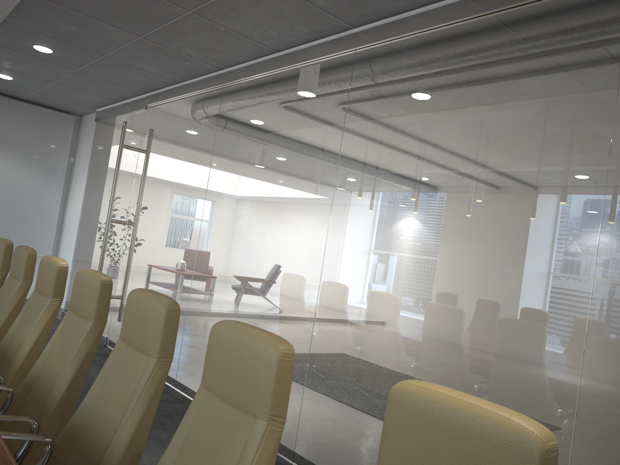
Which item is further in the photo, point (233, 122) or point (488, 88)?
point (233, 122)

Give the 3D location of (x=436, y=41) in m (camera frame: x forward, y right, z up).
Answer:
(3.65, 0.86, 1.30)

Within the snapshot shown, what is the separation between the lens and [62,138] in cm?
926

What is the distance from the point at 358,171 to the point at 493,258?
1319 mm

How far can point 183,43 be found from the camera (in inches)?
203

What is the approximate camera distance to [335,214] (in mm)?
4165

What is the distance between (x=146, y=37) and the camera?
5.15 meters

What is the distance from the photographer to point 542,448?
111cm

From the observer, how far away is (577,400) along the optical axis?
8.70 feet

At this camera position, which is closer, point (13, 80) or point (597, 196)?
point (597, 196)

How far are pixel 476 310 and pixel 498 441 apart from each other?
2062mm

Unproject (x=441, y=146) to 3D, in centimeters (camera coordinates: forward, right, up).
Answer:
(350, 86, 56)

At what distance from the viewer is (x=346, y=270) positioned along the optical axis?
399cm

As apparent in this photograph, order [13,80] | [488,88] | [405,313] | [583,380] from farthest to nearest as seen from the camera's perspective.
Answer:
1. [13,80]
2. [405,313]
3. [488,88]
4. [583,380]

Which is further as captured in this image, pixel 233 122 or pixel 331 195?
pixel 233 122

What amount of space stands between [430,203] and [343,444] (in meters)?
1.78

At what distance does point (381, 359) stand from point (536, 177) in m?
1.54

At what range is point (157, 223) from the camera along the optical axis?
6.54 m

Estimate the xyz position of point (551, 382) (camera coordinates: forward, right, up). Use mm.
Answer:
(2761, 1240, -770)

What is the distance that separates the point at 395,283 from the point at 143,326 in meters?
1.82

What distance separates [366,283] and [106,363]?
1.89 meters

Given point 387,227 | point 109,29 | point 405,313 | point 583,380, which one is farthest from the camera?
point 109,29

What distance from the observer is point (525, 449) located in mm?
1119
